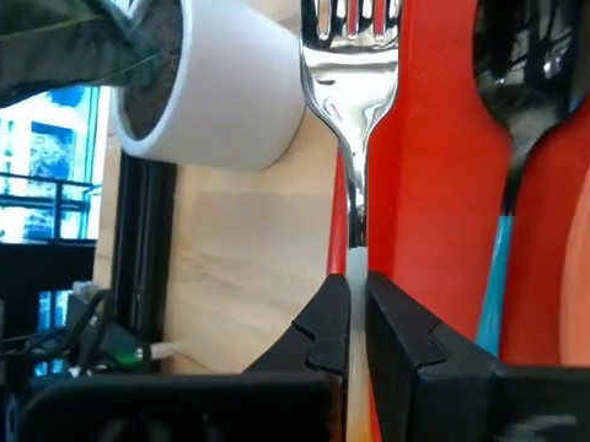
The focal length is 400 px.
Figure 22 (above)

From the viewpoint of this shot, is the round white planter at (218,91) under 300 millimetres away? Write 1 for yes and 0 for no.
1

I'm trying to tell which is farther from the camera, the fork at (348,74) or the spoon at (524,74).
the spoon

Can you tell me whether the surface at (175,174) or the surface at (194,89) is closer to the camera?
the surface at (194,89)

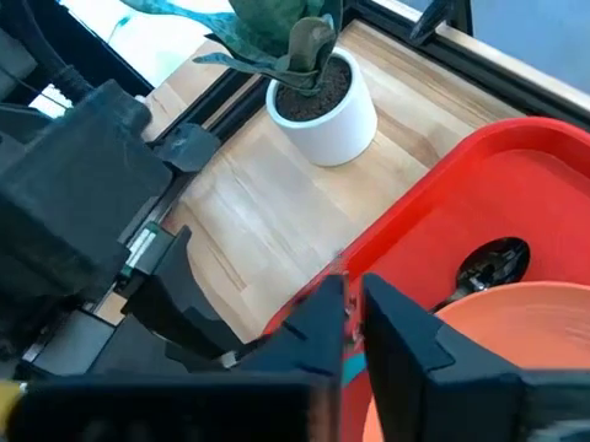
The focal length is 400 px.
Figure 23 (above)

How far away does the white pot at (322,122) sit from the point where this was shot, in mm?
roughly 362 millimetres

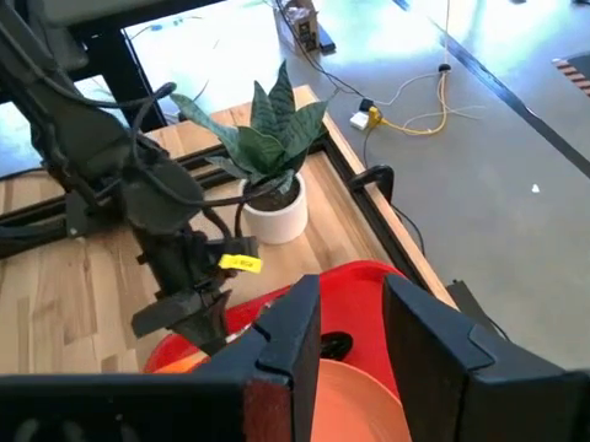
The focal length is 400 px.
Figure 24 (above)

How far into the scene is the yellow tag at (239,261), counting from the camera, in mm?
roughly 424 millimetres

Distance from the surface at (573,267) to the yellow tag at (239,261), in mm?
roughly 1515 millimetres

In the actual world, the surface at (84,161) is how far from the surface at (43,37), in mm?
roughly 643 millimetres

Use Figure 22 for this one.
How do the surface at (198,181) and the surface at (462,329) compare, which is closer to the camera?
the surface at (462,329)

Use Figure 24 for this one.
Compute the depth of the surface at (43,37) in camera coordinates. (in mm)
roughly 851 millimetres

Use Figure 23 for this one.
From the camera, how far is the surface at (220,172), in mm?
roughly 488 millimetres

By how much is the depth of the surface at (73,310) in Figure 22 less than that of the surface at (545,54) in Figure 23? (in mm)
841 millimetres

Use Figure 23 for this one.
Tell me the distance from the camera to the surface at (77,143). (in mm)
roughly 119 millimetres

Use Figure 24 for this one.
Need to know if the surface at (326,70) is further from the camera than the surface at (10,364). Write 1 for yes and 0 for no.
1

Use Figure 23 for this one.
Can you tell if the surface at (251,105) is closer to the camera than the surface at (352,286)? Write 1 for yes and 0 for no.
0

